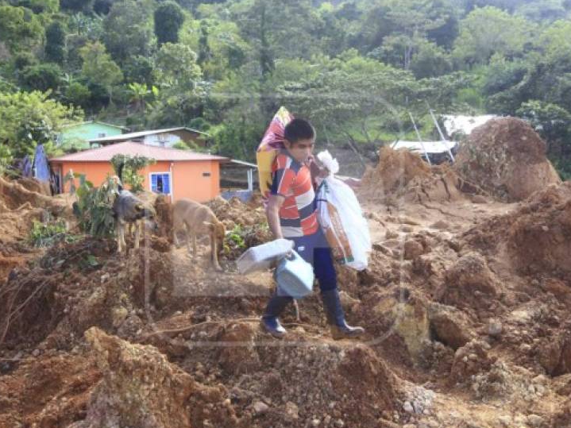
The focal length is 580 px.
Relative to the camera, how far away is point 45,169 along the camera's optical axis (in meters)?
19.9

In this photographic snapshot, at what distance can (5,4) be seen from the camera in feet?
159

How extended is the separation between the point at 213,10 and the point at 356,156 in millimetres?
43472

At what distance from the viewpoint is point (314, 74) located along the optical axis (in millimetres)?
25374

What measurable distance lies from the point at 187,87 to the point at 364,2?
1063 inches

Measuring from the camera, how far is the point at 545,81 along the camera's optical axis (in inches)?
871

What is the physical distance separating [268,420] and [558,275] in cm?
399

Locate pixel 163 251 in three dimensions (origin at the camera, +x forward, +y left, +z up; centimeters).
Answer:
(605, 127, -39)

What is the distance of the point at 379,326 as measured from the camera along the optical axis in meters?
4.69

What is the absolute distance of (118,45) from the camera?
4322 cm

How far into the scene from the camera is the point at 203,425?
11.1ft

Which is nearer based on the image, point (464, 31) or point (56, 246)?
point (56, 246)

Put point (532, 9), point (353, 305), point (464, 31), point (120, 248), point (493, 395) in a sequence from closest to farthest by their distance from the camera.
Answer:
point (493, 395) < point (353, 305) < point (120, 248) < point (464, 31) < point (532, 9)

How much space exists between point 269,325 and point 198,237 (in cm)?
267

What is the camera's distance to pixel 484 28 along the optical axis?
3791cm

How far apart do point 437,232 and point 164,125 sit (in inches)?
963

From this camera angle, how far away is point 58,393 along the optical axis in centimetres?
412

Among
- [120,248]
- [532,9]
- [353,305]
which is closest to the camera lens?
[353,305]

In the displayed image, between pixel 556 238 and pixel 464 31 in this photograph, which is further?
pixel 464 31

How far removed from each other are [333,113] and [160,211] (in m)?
11.5

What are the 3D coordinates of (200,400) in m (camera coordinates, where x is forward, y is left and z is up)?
(3.50, 0.51, -1.12)

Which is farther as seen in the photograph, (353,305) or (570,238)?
(570,238)

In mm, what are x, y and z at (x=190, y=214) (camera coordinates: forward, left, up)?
(6314, 1030, -9)
